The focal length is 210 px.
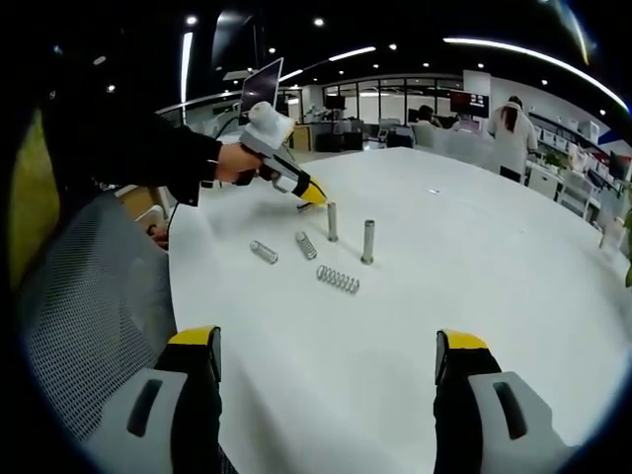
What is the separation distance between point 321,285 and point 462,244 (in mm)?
236

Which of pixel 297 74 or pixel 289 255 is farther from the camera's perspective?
pixel 297 74

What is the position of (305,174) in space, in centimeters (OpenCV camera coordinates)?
(-3.2, -11.9, 35.8)

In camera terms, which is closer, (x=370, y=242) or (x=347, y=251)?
(x=370, y=242)

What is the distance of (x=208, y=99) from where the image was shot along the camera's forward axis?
13.795 ft

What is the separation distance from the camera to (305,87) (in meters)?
5.159

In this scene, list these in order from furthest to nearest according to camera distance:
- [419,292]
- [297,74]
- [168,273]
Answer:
[297,74] → [168,273] → [419,292]

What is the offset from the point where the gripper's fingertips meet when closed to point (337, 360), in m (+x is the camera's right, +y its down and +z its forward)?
(0.008, 0.042, 0.034)

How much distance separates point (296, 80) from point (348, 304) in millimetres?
7033

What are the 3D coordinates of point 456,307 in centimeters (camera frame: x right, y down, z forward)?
(14.7, 7.4, 19.0)

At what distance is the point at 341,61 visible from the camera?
4198mm

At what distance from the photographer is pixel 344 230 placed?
33.6 cm

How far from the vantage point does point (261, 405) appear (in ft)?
0.408

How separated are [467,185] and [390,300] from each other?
55.8 cm

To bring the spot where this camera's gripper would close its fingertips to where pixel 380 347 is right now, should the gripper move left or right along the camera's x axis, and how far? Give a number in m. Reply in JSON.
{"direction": "right", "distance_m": 0.047}

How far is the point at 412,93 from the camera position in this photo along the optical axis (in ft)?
14.174

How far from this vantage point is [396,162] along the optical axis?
29.34 inches

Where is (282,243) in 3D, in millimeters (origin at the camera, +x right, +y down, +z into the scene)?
(-62, 4, 317)

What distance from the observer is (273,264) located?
27.6 cm

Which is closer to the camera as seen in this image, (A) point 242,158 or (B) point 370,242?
(B) point 370,242

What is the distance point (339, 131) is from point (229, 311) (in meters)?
5.256

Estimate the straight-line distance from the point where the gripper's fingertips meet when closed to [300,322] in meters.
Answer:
0.079

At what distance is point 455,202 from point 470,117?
304.3 cm

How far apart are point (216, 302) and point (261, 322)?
68mm

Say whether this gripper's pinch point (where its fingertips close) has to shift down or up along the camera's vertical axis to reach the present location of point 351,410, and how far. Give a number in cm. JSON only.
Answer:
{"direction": "down", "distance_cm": 6.8}

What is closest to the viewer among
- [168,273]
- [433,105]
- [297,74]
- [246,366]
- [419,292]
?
[246,366]

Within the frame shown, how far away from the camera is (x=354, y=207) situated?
40.5 centimetres
